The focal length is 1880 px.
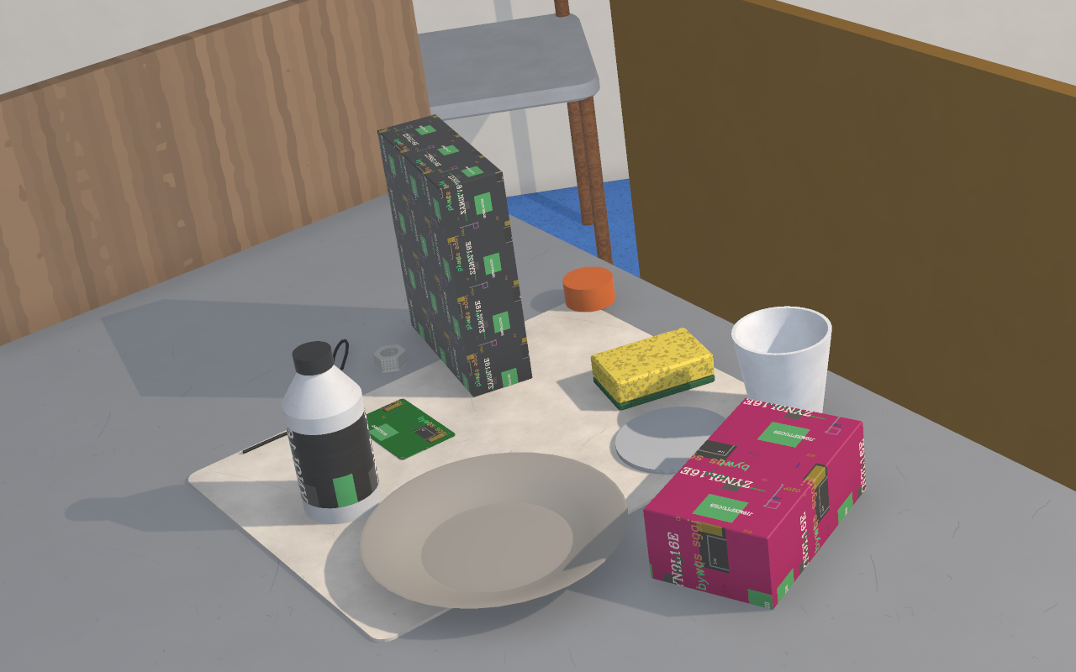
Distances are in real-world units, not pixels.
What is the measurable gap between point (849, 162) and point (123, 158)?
721 millimetres

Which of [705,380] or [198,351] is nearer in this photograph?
[705,380]

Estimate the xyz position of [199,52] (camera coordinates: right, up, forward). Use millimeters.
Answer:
(-331, 278, 1842)

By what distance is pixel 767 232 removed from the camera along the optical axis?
2059 millimetres

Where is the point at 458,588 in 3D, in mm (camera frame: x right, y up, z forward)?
(-58, -184, 1368)

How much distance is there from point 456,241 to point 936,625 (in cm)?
51.2

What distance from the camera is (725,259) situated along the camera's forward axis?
7.041 ft

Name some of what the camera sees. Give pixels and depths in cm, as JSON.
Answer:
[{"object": "cylinder", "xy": [588, 289], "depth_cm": 171.4}, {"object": "cup", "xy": [784, 370], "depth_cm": 146.3}]

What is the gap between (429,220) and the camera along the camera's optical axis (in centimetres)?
157.5

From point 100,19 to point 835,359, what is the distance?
2289 mm

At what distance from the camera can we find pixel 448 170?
1.553 meters

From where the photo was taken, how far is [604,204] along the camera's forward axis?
3.514 metres

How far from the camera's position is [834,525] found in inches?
54.40

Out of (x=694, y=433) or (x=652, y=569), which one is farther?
(x=694, y=433)

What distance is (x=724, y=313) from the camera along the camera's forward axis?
7.183ft

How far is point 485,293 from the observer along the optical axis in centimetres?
157.7

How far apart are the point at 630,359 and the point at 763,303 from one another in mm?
563

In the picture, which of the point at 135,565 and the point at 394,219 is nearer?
the point at 135,565
